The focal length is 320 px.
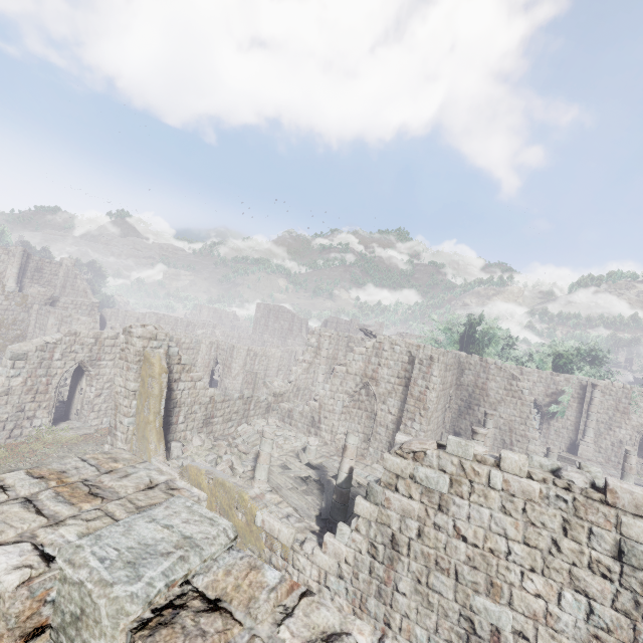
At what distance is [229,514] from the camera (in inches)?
392

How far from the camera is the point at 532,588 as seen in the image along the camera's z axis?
6059mm

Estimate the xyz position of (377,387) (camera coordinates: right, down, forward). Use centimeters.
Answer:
(317, 375, 1830)

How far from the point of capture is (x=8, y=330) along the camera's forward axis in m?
31.6

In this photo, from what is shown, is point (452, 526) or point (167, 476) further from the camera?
point (452, 526)

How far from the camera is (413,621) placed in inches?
277

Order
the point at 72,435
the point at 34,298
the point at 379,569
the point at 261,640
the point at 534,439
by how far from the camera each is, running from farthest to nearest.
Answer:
the point at 34,298
the point at 534,439
the point at 72,435
the point at 379,569
the point at 261,640

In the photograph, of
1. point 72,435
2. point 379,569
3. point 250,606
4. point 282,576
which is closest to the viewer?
point 250,606

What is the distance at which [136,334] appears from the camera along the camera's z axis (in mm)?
13266

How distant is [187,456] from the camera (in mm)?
13641

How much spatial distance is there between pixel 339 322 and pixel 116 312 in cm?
3528

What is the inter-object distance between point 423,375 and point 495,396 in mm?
10759

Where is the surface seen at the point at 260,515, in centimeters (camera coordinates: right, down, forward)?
(-176, 562, 930)

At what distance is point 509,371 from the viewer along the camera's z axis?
77.2 feet

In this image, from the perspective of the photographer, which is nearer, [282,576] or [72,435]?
[282,576]

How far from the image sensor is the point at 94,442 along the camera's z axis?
18.8 m

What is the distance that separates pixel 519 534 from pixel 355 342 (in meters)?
24.1

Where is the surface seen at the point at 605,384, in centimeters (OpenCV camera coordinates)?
(2465, 545, 2792)

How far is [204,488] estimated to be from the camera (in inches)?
420

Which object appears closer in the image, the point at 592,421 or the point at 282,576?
the point at 282,576

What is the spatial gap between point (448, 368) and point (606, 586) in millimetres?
16308

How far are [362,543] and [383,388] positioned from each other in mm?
10752

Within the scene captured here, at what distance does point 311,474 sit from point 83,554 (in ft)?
45.5
